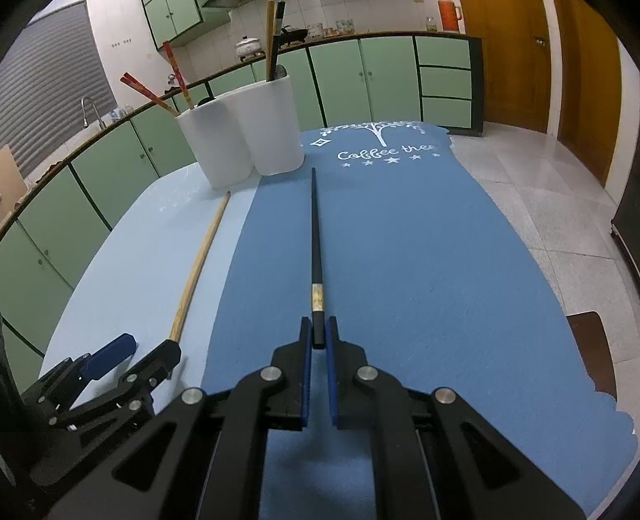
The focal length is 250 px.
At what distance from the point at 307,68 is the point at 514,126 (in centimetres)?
192.3

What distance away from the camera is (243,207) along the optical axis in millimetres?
276

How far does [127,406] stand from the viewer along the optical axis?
7.8 cm

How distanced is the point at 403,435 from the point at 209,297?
177mm

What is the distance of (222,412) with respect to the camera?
0.210 feet

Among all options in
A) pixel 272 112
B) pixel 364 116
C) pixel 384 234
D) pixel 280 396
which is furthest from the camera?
pixel 364 116

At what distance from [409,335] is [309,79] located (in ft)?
6.365

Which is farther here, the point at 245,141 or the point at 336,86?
the point at 336,86

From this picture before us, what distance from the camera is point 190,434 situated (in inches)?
1.93

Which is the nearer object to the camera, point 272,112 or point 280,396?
point 280,396

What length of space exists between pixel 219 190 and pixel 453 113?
179.4cm

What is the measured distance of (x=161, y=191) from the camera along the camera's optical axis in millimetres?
403

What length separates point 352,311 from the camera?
0.156 metres

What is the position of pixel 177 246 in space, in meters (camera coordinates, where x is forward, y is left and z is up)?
(0.254, 0.162, 0.016)

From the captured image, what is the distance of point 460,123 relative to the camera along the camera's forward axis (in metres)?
1.423

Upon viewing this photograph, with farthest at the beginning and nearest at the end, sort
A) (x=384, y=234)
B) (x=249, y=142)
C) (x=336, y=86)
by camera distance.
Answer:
1. (x=336, y=86)
2. (x=249, y=142)
3. (x=384, y=234)

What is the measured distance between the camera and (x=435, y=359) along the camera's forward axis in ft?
0.402

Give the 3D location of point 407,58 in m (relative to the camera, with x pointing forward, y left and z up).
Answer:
(1.200, -0.579, 1.336)

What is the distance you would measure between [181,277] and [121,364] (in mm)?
103

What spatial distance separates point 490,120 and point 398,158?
7.813 feet

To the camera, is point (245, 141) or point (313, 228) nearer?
point (313, 228)

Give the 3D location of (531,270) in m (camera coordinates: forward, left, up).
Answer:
(0.142, -0.161, -0.007)

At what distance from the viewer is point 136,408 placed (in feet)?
0.258
